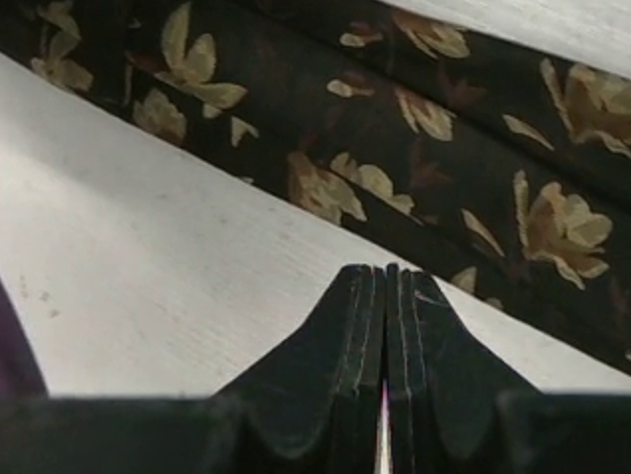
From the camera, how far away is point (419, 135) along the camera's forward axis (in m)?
0.217

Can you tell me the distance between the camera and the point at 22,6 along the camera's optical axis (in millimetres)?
265

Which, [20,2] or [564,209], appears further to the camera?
[20,2]

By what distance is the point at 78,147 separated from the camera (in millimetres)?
289

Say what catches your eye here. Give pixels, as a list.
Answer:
- tie (413,129)

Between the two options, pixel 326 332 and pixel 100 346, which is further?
pixel 100 346

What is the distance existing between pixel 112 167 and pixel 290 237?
0.242ft

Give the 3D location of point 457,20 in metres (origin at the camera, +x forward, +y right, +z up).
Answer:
(0.204, 0.038, 0.058)

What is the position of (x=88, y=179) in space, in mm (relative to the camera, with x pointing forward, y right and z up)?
(293, -82, 22)

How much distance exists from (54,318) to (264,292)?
107 millimetres

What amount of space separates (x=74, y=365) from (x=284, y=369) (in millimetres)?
266

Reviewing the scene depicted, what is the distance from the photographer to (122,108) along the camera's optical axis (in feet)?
0.882

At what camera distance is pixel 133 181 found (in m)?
0.282

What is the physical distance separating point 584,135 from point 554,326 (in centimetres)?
5.7

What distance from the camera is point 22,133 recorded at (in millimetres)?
300

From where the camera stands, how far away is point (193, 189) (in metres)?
0.271

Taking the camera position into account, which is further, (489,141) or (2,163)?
(2,163)

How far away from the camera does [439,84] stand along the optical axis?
0.703 ft
